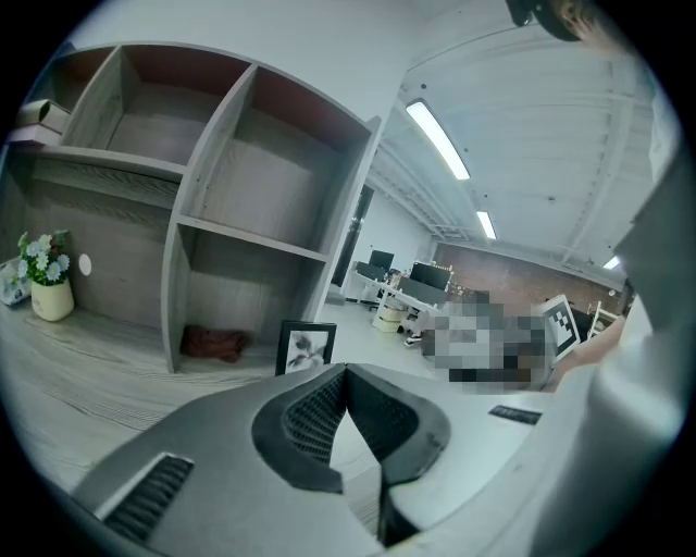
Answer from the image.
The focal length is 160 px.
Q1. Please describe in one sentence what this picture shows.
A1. The picture shows a wide-angle view from a gripper facing a wooden desk with shelves, on which there are a flowerpot, a dark red cloth and a black-framed picture, with an office area in the background.

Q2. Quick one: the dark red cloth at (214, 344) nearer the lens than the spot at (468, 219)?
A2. Yes

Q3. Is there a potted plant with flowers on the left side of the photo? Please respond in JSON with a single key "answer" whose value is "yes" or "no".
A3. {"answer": "yes"}

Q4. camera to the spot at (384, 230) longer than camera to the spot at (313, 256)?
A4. Yes

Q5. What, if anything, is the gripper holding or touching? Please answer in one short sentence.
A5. The gripper does not appear to be holding anything.

